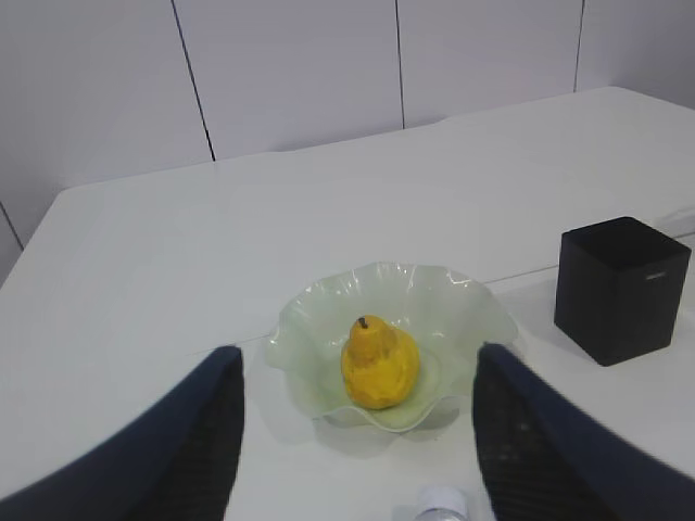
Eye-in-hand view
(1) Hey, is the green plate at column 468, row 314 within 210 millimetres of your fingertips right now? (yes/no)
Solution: no
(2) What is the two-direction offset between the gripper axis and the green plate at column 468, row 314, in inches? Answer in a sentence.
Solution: Aligning the claw with the green plate at column 468, row 314 in the tool frame takes 4.4 inches to the right and 6.9 inches down.
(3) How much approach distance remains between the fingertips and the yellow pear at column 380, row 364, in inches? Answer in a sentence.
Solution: Only counting the approach direction, the yellow pear at column 380, row 364 is forward of the fingertip plane by 10.6 inches.
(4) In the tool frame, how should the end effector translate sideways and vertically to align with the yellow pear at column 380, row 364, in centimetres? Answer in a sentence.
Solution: Aligning the claw with the yellow pear at column 380, row 364 in the end effector's frame takes 2.2 centimetres to the right and 17.6 centimetres down.
